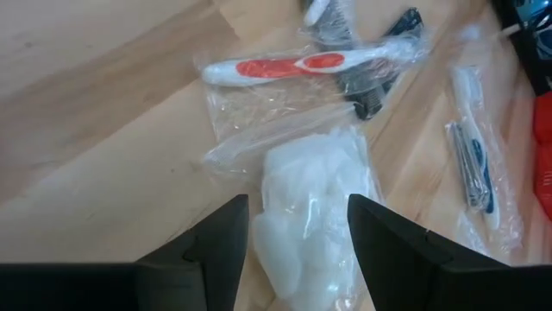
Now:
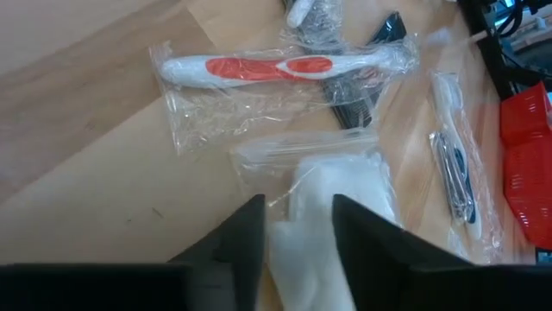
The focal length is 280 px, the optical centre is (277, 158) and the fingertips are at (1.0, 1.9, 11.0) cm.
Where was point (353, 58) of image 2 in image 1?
[364, 51]
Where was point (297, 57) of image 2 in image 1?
[313, 54]
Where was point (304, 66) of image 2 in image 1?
[318, 62]
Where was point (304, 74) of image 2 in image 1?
[318, 69]
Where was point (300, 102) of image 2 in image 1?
[316, 93]
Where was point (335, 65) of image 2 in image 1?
[347, 59]
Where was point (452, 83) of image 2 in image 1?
[471, 75]
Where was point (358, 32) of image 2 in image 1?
[371, 27]
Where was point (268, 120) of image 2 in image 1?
[289, 110]
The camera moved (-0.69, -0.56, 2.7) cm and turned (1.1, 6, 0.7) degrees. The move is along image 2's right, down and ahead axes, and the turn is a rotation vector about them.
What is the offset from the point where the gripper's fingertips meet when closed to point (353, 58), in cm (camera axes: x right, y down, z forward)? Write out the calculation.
Match in image 1: (364, 51)
Lens distortion: small
Corrected for the turn = (364, 51) rotated by (-1.1, -6, -0.7) degrees = (331, 59)
Shift in x = 331 - 353 = -22 px
Pixels from centre = 331 - 277 = 54 px
Depth = (focal length * move right - pixels from centre * move ahead) / shift = (280 * (-0.69) - 54 * 2.7) / (-22) = (-193.2 - 145.8) / (-22) = -339 / (-22) = 15.4 cm
Right of the camera = (x - centre x) * depth / focal length = (353 - 277) * 15.4 / 280 = 4.2 cm
Down from the camera = (y - centre y) * depth / focal length = (58 - 158) * 15.4 / 280 = -5.5 cm
From the fingertips = (right, down, depth) - fingertips = (4.2, -5.5, 15.4) - (1.0, 1.9, 11.0) = (3.2, -7.4, 4.4) cm
Would closing now pinch that exact spot? no
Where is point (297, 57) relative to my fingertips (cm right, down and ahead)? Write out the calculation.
Match in image 1: (313, 54)
Lens distortion: small
Corrected for the turn = (313, 54) rotated by (-1.1, -6, -0.7) degrees = (282, 61)
Shift in x = 282 - 297 = -15 px
Pixels from centre = 282 - 277 = 5 px
Depth = (focal length * move right - pixels from centre * move ahead) / shift = (280 * (-0.69) - 5 * 2.7) / (-15) = (-193.2 - 13.5) / (-15) = -206.7 / (-15) = 13.8 cm
Right of the camera = (x - centre x) * depth / focal length = (297 - 277) * 13.8 / 280 = 1.0 cm
Down from the camera = (y - centre y) * depth / focal length = (57 - 158) * 13.8 / 280 = -5.0 cm
From the fingertips = (right, down, depth) - fingertips = (1.0, -5.0, 13.8) - (1.0, 1.9, 11.0) = (0.0, -6.9, 2.8) cm
Would closing now pinch that exact spot? no
